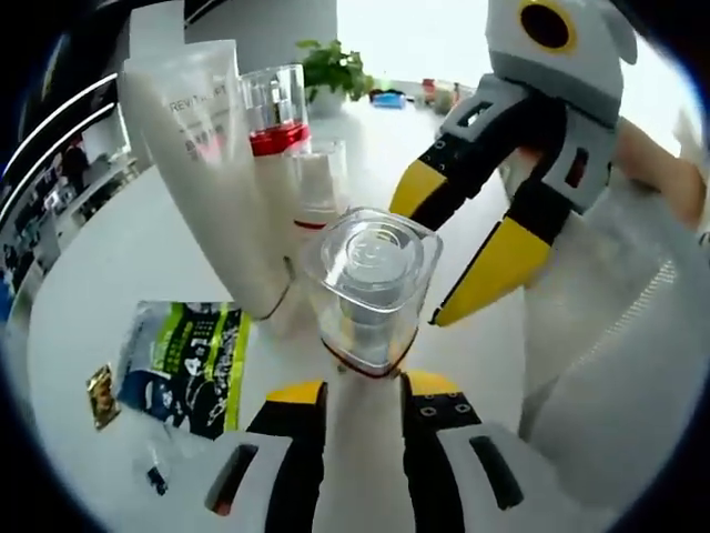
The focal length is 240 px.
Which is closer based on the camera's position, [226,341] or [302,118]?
[302,118]

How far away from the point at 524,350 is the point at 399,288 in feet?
0.538

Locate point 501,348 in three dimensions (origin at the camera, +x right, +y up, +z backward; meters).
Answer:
(0.112, -0.065, -0.153)

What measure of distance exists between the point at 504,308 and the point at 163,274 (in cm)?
36.7

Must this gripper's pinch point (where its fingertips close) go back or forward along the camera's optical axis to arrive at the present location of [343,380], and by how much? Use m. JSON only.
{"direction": "forward", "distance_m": 0.020}

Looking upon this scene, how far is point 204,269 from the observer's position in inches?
8.47

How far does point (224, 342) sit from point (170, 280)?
12.6cm

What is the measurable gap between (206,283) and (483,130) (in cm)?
25.5

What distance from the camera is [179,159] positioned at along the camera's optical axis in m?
0.061

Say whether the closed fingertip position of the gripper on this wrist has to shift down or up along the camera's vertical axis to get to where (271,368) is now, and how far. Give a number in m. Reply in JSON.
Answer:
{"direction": "down", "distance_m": 0.023}

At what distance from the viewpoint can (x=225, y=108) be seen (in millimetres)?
74

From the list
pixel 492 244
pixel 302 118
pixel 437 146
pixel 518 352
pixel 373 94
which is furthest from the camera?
pixel 373 94

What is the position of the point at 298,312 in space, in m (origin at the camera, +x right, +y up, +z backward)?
(-0.048, -0.037, -0.178)

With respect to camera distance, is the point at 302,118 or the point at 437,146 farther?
the point at 302,118

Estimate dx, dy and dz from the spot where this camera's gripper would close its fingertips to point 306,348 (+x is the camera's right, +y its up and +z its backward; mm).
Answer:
(-36, -9, -37)

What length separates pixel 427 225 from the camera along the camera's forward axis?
10.1 cm

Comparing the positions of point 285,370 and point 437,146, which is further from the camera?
point 285,370

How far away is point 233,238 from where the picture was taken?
98mm

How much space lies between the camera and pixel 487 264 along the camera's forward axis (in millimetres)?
72

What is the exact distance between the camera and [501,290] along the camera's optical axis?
0.068m

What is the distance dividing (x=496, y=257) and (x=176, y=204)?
125 mm

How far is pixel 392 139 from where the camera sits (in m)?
0.503

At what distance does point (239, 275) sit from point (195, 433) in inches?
5.02

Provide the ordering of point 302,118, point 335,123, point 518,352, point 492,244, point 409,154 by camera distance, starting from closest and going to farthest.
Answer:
point 492,244 → point 302,118 → point 518,352 → point 409,154 → point 335,123

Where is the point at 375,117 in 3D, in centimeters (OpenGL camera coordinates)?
(5.4, 52.5, -71.4)

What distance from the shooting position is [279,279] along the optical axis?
5.57 inches

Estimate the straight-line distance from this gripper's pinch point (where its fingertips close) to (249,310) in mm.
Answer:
71
